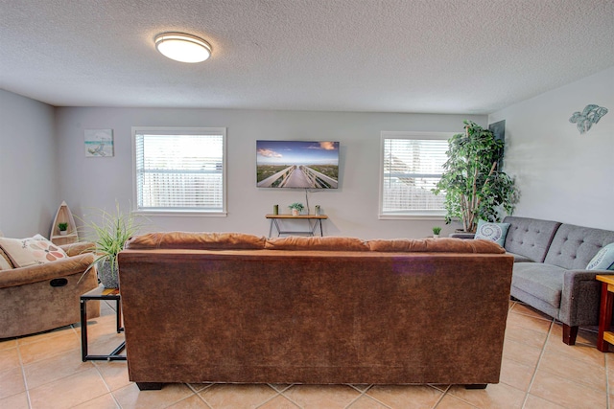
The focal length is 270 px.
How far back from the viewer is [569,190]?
3.08 meters

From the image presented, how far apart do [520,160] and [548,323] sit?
2255mm

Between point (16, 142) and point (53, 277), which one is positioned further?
point (16, 142)

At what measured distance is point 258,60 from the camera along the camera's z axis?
8.57 feet

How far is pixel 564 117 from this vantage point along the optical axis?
3121 mm

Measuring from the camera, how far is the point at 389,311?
1.48m

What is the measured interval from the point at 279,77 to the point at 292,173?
161 cm

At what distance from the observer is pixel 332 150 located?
432 centimetres

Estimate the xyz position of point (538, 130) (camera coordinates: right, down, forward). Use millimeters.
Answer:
(2926, -933, 3461)

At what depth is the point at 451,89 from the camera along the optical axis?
129 inches

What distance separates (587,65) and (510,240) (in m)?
1.96

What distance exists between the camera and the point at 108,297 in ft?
5.88

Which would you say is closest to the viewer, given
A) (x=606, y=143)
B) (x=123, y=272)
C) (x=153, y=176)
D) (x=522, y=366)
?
(x=123, y=272)

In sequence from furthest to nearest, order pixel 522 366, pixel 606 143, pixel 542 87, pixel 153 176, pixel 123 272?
pixel 153 176 > pixel 542 87 > pixel 606 143 > pixel 522 366 > pixel 123 272

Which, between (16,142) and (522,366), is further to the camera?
(16,142)

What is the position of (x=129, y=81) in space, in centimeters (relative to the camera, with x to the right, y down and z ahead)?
(-205, -142, 317)

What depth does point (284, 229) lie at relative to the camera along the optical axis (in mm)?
4480

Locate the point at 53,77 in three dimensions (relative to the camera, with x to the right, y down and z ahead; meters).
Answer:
(-2.82, -1.42, 3.04)

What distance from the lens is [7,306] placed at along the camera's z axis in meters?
2.07

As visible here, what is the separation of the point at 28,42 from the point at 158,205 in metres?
2.58

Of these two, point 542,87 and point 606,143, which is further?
point 542,87

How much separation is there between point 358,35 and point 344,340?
2177 millimetres

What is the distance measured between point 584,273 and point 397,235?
2545 mm
